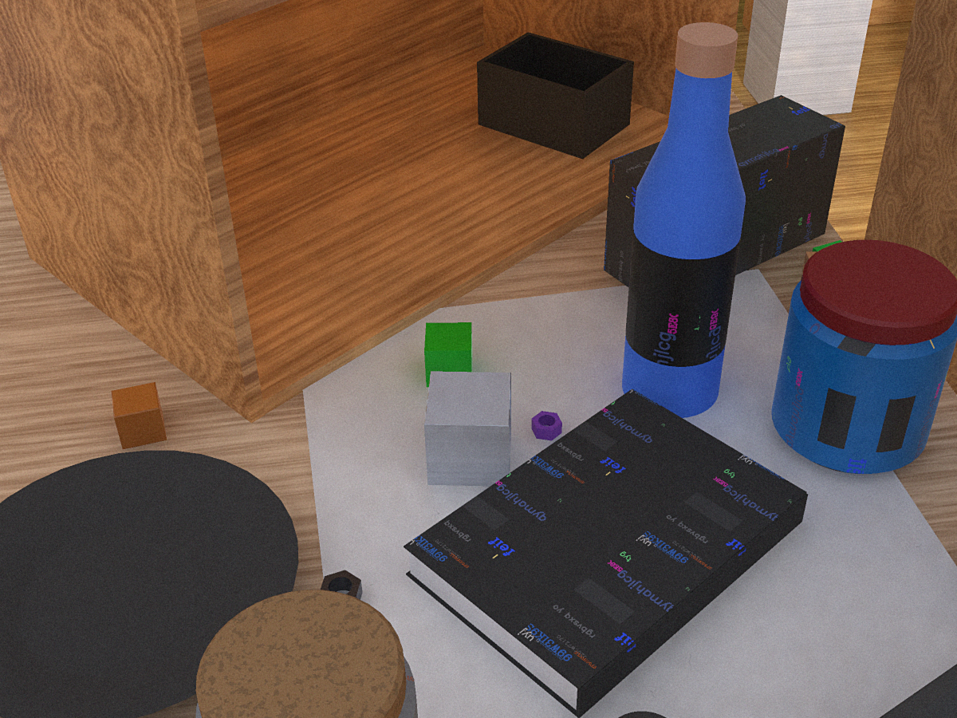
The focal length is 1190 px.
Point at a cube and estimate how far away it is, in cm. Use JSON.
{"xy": [447, 348], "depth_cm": 73.1}
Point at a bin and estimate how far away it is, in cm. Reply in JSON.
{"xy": [553, 103], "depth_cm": 94.4}
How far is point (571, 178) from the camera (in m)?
0.932
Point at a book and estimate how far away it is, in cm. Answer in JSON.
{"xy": [604, 546], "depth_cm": 61.0}
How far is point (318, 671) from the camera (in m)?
0.403
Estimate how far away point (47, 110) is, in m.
0.727
